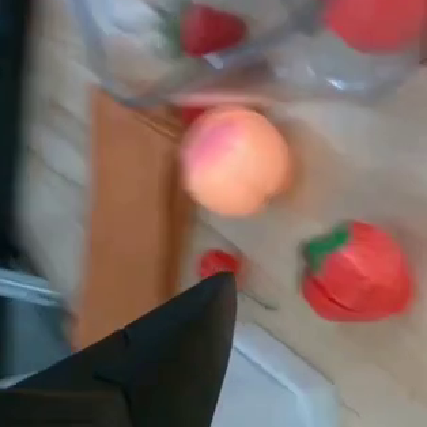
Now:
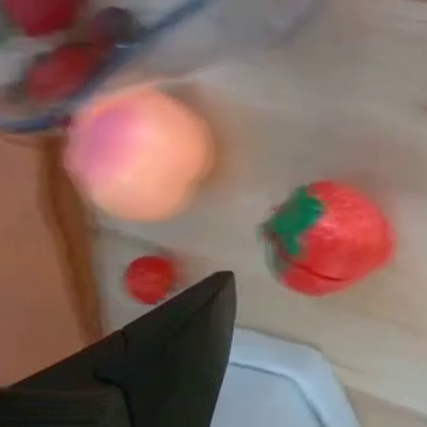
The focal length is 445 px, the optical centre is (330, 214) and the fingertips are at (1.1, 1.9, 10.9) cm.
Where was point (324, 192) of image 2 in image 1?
[357, 228]
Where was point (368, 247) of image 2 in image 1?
[380, 287]
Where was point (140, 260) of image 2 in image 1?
[213, 251]
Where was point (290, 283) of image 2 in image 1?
[309, 301]
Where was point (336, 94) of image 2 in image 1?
[400, 153]
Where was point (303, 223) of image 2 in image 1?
[330, 250]
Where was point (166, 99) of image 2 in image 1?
[266, 126]
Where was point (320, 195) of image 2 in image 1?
[352, 229]
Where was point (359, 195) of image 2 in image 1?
[389, 240]
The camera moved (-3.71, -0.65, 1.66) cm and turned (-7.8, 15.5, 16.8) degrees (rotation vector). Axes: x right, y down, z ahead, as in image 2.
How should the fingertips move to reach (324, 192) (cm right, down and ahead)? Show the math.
In image 1: (357, 228)
Lens distortion: small
Without the rotation = (357, 228) rotated by (7.8, -15.5, -16.8) degrees = (231, 177)
Disparity in x = 231 - 324 = -93 px
Pixels from centre = 231 - 330 = -99 px
Depth = (focal length * move right - pixels from centre * move ahead) / disparity = (445 * (-3.71) - (-99) * 1.66) / (-93) = (-1650.95 - (-164.34)) / (-93) = -1486.61 / (-93) = 16.0 cm
Right of the camera = (x - centre x) * depth / focal length = (324 - 330) * 16.0 / 445 = -0.2 cm
Down from the camera = (y - centre y) * depth / focal length = (192 - 214) * 16.0 / 445 = -0.8 cm
From the fingertips = (right, down, depth) - fingertips = (-0.2, -0.8, 16.0) - (1.1, 1.9, 10.9) = (-1.3, -2.7, 5.1) cm
Between the fingers? no
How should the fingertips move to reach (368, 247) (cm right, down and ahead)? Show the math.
In image 1: (380, 287)
Lens distortion: small
Without the rotation = (380, 287) rotated by (7.8, -15.5, -16.8) degrees = (271, 227)
Disparity in x = 271 - 368 = -97 px
Pixels from centre = 271 - 330 = -59 px
Depth = (focal length * move right - pixels from centre * move ahead) / disparity = (445 * (-3.71) - (-59) * 1.66) / (-97) = (-1650.95 - (-97.94)) / (-97) = -1553.01 / (-97) = 16.0 cm
Right of the camera = (x - centre x) * depth / focal length = (368 - 330) * 16.0 / 445 = 1.4 cm
Down from the camera = (y - centre y) * depth / focal length = (247 - 214) * 16.0 / 445 = 1.2 cm
From the fingertips = (right, down, depth) - fingertips = (1.4, 1.2, 16.0) - (1.1, 1.9, 10.9) = (0.3, -0.7, 5.1) cm
Between the fingers? no
